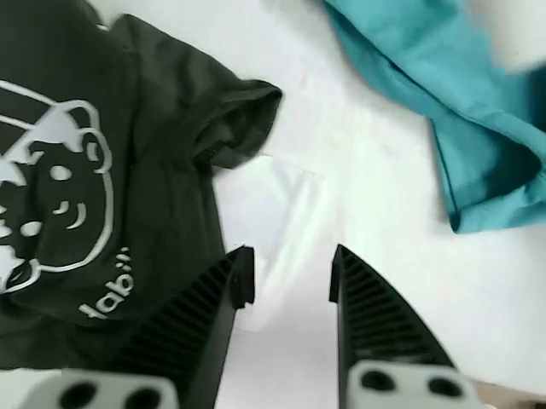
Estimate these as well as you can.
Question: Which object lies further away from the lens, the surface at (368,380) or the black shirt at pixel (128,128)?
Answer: The black shirt at pixel (128,128), by depth.

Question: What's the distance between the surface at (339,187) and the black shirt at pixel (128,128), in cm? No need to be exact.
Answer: Straight line: 12 cm.

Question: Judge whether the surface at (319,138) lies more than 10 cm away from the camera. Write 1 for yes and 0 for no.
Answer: 1

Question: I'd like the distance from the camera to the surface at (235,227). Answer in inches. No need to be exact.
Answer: Roughly 9 in from the viewpoint.

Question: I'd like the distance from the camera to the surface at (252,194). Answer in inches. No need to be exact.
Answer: Estimated at 9 in.

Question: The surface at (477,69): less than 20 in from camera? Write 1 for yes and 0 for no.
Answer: 1

